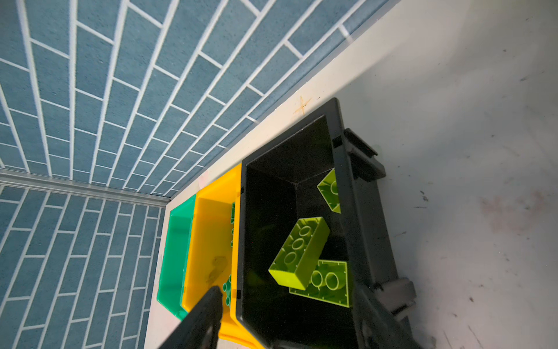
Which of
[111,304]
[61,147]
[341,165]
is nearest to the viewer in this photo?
[341,165]

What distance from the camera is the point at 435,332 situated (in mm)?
135

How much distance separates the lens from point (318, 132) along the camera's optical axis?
0.550ft

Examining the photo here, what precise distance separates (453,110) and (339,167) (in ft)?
0.372

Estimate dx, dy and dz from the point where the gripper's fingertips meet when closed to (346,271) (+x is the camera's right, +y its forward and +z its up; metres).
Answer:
(0.052, 0.067, -0.017)

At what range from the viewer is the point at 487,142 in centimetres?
13.8

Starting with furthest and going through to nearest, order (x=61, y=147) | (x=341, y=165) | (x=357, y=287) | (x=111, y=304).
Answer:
(x=111, y=304) > (x=61, y=147) > (x=341, y=165) > (x=357, y=287)

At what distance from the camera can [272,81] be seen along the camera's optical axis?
33.5 cm

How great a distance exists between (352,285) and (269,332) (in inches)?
3.29

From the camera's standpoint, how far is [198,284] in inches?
10.09

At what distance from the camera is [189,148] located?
48.8 cm

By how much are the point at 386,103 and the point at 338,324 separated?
20.4 cm

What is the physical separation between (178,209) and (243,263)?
0.232 meters

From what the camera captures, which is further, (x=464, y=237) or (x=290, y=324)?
(x=290, y=324)

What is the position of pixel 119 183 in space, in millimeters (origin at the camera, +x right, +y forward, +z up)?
(-530, 630, -1)

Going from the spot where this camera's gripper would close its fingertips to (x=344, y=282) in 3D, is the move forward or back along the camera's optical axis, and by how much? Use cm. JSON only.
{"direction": "forward", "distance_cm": 6.7}

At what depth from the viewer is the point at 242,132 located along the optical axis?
0.441 m

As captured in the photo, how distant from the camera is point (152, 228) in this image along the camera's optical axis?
721mm

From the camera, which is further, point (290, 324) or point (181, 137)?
point (181, 137)

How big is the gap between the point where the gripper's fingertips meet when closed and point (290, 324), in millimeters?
124

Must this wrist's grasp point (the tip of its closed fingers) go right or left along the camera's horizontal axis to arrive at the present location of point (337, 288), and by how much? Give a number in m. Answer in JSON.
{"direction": "right", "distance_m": 0.045}

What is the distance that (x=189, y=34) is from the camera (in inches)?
10.23

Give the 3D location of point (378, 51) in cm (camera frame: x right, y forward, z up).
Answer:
(10.5, 21.8, 13.6)

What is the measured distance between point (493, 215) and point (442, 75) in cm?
11.3

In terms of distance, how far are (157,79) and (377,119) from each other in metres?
0.332

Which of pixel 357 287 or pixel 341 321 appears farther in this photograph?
pixel 341 321

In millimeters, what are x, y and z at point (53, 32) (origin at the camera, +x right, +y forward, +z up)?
(-290, 248, 177)
